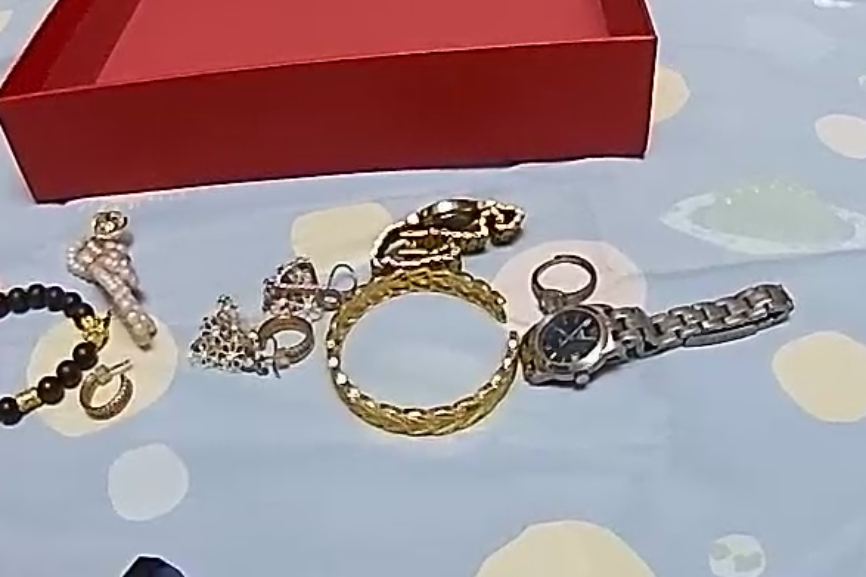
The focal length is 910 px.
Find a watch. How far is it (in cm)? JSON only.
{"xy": [577, 340], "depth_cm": 25.9}
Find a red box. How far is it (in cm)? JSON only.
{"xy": [430, 0], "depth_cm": 40.7}
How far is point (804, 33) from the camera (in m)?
0.391
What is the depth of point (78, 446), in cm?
23.8
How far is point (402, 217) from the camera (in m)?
0.303
